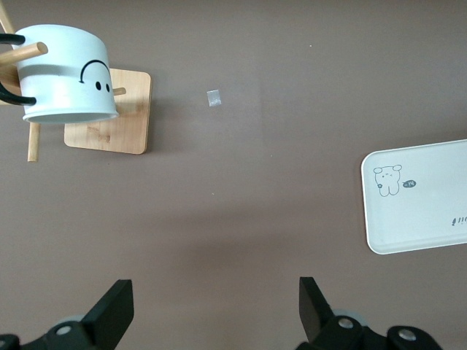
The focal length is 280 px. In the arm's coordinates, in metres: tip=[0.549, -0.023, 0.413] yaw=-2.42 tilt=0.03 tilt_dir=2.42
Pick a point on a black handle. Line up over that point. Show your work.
Black handle: at (13, 39)
Spot straight below the gripper: (230, 184)
Error right in the image ~ -0.182 m
Error up in the image ~ 0.178 m
Image right, in the arm's axes = (cos(yaw), sin(yaw)) = (cos(-2.42), sin(-2.42)) = (-0.751, -0.661)
Image up, in the arm's axes = (-sin(yaw), cos(yaw)) = (0.661, -0.751)
Move = error right * image right + error up * image up = -0.182 * (-0.751, -0.661) + 0.178 * (0.661, -0.751) = (0.254, -0.013) m
Goal = tip + move = (0.549, -0.023) + (0.254, -0.013) = (0.803, -0.036) m
Distance to move = sqrt(0.254**2 + (-0.013)**2) = 0.254 m
Already lined up (within 0.02 m)? 0.254 >= 0.02, so no
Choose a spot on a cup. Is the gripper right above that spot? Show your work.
Cup: at (66, 84)
Spot straight below the gripper: (230, 184)
Error right in the image ~ -0.152 m
Error up in the image ~ 0.143 m
Image right, in the arm's axes = (cos(yaw), sin(yaw)) = (cos(-2.42), sin(-2.42)) = (-0.751, -0.661)
Image up, in the arm's axes = (-sin(yaw), cos(yaw)) = (0.661, -0.751)
Move = error right * image right + error up * image up = -0.152 * (-0.751, -0.661) + 0.143 * (0.661, -0.751) = (0.209, -0.007) m
Goal = tip + move = (0.549, -0.023) + (0.209, -0.007) = (0.758, -0.030) m
Distance to move = sqrt(0.209**2 + (-0.007)**2) = 0.209 m
Lined up (within 0.02 m)? 0.209 >= 0.02, so no
